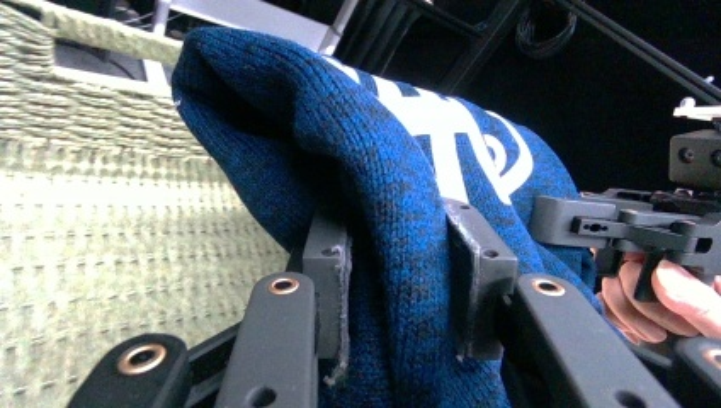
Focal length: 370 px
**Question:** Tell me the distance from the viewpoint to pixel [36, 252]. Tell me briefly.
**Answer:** The camera is 237 millimeters from pixel [36, 252].

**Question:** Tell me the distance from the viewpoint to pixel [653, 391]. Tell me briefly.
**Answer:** The camera is 45 millimeters from pixel [653, 391].

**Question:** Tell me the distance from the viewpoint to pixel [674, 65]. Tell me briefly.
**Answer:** The camera is 1233 millimeters from pixel [674, 65].

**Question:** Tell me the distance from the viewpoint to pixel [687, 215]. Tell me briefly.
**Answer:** The camera is 194 millimeters from pixel [687, 215].

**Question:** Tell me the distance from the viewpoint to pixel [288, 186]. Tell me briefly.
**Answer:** The camera is 105 millimeters from pixel [288, 186].

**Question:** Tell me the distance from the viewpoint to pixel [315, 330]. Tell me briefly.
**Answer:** The camera is 61 millimeters from pixel [315, 330].

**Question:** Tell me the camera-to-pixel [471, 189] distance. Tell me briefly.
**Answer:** It's 142 millimeters away.

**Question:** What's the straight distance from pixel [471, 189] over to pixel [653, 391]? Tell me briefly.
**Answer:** I get 101 millimeters.

